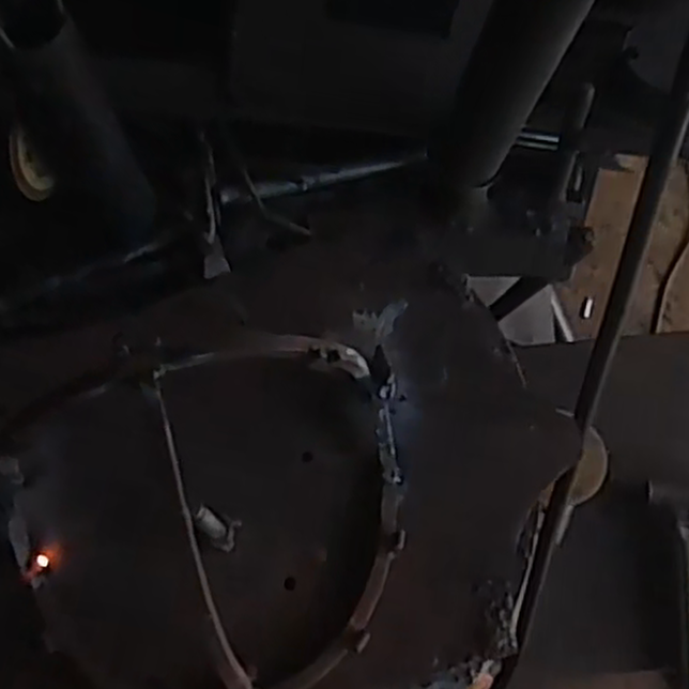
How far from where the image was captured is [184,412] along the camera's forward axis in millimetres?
526

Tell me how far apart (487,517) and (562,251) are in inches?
9.50

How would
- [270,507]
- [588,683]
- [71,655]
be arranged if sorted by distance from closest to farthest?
[71,655]
[270,507]
[588,683]

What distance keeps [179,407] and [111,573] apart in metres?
0.125

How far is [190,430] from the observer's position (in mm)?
526

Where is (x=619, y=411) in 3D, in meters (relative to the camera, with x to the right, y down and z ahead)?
(0.352, 0.085, 1.067)

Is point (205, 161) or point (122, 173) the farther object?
point (205, 161)

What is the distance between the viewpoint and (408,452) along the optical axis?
528 mm

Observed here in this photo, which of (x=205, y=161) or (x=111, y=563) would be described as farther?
(x=205, y=161)

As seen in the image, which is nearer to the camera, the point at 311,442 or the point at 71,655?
the point at 71,655

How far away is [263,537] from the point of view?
516 mm

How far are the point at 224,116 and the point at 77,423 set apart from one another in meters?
0.259

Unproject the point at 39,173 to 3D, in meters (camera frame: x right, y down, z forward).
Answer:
(-0.208, -0.116, 0.542)

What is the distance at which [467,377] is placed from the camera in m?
0.550

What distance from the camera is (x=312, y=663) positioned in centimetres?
47.4

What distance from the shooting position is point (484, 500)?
518mm

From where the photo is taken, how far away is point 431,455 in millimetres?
528

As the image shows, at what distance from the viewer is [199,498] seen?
51.8 centimetres

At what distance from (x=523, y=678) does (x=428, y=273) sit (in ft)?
2.877

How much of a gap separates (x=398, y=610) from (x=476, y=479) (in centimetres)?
9.4

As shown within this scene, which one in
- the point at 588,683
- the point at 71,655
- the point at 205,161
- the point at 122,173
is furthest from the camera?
the point at 588,683

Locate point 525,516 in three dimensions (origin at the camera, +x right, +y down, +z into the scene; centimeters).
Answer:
(11.1, 10.6, 51.5)

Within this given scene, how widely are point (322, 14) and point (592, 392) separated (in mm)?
326
